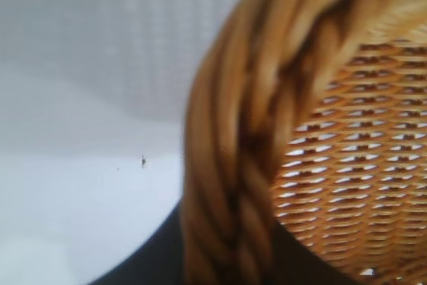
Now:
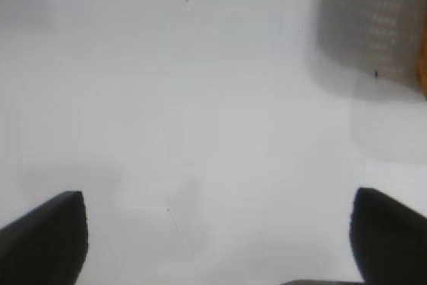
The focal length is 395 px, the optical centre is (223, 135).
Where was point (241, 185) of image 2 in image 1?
out of view
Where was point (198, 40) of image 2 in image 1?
out of view
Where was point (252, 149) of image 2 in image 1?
out of view
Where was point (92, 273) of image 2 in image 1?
out of view
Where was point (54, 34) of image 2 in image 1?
out of view
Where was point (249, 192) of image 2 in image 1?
out of view
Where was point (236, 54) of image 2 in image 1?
out of view
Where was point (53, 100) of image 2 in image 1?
out of view
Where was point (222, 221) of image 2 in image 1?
out of view
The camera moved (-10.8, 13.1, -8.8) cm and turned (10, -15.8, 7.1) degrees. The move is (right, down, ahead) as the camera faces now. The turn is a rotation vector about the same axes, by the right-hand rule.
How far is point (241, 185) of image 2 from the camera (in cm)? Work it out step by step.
Match in image 1: out of view, so can't triangulate
Depth ≈ 34.4 cm
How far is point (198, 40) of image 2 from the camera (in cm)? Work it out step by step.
Match in image 1: out of view, so can't triangulate
Depth ≈ 31.9 cm
